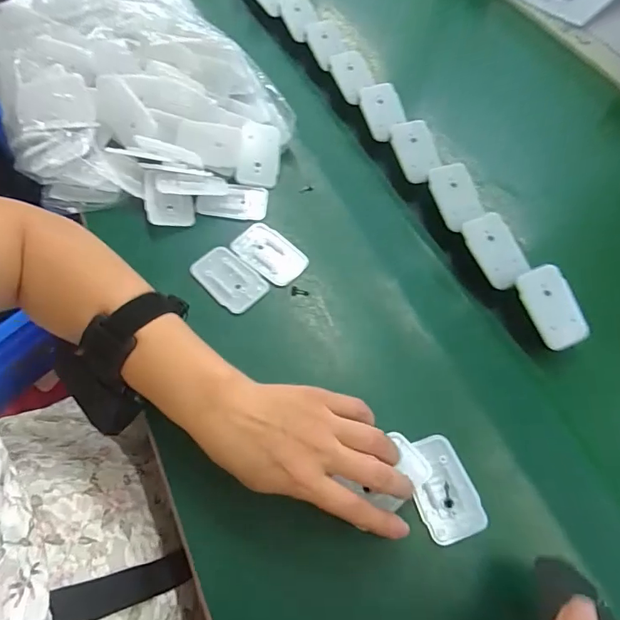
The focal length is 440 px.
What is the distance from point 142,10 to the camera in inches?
18.85

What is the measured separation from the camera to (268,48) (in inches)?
23.64

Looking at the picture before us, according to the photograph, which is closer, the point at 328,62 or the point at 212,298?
the point at 212,298

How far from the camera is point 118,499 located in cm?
34.3

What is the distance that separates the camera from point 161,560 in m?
0.338

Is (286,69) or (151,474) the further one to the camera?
(286,69)

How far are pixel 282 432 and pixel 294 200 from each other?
25.9cm

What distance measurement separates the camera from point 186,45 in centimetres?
45.8

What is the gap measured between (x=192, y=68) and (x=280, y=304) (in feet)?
0.941

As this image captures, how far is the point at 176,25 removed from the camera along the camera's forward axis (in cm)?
45.7

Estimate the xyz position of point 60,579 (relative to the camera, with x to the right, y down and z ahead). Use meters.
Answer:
(-0.158, 0.170, 0.274)

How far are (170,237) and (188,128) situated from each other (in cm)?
12.3

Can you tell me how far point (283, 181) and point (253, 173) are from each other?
0.033 m

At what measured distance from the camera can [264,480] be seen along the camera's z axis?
282 millimetres

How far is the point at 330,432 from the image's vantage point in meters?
0.284

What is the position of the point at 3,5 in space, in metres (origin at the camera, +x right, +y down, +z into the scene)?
(-0.335, -0.333, 0.469)

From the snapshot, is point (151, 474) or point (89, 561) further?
point (151, 474)

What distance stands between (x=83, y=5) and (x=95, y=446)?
0.468m

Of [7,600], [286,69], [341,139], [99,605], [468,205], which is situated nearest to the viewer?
[7,600]

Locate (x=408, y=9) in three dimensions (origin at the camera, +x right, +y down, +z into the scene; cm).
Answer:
(18.9, -57.9, 86.3)

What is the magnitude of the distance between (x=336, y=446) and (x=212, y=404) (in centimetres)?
8.4

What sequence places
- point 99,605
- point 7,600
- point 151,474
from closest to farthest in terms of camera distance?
1. point 7,600
2. point 99,605
3. point 151,474

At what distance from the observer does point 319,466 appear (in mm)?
274
